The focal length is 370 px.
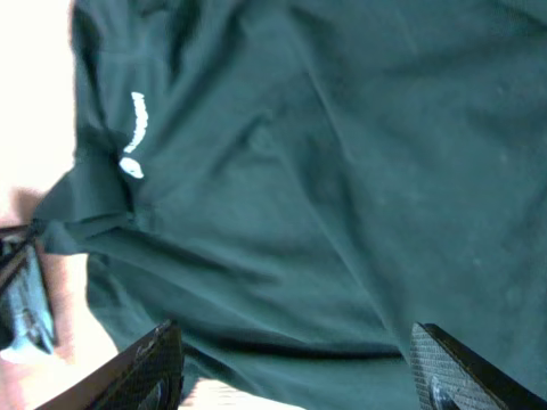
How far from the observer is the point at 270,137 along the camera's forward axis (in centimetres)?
27.7

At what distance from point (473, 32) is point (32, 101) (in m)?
0.569

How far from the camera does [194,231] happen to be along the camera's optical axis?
354 millimetres

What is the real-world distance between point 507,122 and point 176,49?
26.9 cm

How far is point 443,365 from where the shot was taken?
73 millimetres

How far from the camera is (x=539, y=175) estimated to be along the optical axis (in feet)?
0.563

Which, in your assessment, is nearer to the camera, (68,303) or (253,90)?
(253,90)

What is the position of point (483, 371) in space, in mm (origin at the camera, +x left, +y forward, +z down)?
(-38, 63, 30)

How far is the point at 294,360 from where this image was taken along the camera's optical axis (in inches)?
11.70

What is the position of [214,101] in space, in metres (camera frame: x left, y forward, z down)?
(0.048, 0.309, -0.085)

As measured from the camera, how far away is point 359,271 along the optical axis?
0.798 feet

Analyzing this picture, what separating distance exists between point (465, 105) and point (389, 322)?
0.137 metres

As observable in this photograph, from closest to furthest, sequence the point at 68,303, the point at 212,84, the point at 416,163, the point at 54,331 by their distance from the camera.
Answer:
the point at 416,163 → the point at 212,84 → the point at 68,303 → the point at 54,331

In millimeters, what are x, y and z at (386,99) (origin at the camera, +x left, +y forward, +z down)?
(-68, 216, -63)

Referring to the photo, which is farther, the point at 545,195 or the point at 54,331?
the point at 54,331

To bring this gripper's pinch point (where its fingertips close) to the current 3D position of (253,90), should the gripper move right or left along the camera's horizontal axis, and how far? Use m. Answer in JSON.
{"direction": "left", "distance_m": 0.023}

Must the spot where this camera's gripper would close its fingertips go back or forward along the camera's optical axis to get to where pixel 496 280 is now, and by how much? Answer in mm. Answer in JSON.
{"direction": "forward", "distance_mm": 97}

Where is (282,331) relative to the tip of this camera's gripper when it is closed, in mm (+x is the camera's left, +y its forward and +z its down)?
(1, 208, 69)

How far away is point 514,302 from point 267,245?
17.4 cm

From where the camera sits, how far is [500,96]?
17.7 centimetres

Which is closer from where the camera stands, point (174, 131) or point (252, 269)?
point (252, 269)

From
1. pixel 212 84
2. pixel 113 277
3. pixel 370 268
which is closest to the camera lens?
pixel 370 268

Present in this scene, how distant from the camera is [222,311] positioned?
0.346 metres

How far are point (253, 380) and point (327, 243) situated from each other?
0.521 feet

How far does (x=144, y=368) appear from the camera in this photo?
73 millimetres

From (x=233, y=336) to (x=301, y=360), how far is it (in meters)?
0.076

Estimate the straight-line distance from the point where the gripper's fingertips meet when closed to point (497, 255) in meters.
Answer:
0.148
